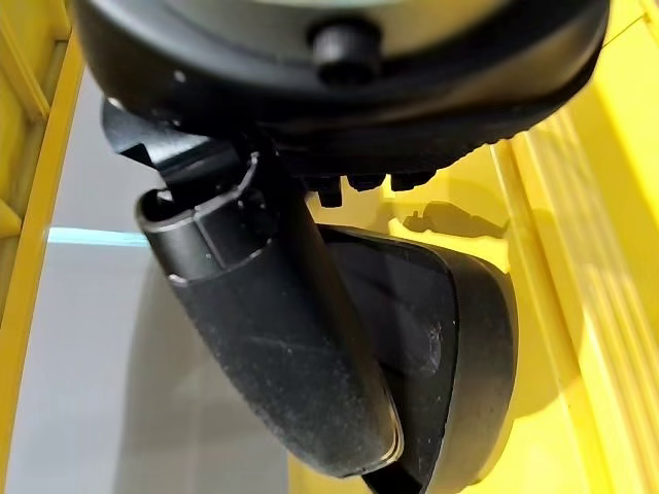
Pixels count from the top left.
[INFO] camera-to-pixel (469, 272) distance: 5 inches.
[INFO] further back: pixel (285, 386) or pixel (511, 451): Pixel (511, 451).
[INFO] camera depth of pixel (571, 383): 5 inches.
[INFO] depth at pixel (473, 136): 2 inches.
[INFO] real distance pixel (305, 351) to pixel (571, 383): 5 inches.
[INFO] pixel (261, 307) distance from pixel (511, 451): 6 inches.
